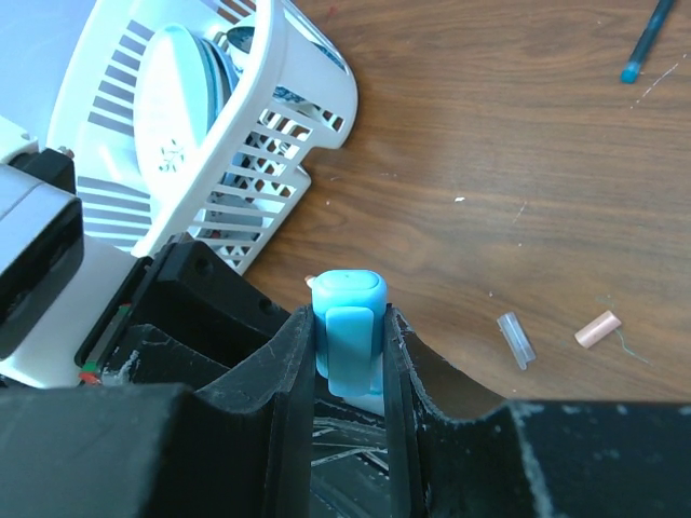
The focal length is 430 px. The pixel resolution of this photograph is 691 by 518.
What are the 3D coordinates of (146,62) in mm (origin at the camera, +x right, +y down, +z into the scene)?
(-264, -259, 534)

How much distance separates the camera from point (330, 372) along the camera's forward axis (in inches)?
5.51

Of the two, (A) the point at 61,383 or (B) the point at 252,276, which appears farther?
(B) the point at 252,276

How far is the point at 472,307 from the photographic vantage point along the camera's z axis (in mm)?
362

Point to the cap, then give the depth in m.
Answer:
(348, 289), 0.129 m

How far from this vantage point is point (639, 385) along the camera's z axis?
28.9 cm

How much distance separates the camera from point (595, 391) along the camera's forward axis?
11.95 inches

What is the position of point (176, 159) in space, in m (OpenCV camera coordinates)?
(-0.216, -0.129, 0.513)

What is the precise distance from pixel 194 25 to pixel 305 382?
1.856 ft

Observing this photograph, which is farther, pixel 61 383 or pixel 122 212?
pixel 122 212

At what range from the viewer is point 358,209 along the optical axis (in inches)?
17.32

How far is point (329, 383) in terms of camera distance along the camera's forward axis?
0.468 ft

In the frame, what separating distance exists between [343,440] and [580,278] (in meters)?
0.229

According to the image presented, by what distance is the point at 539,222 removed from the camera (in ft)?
1.100

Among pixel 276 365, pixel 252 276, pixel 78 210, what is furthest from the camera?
pixel 252 276

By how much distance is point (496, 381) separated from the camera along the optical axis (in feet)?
1.134

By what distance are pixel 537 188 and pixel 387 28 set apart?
0.238 m

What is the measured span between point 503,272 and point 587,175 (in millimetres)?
96
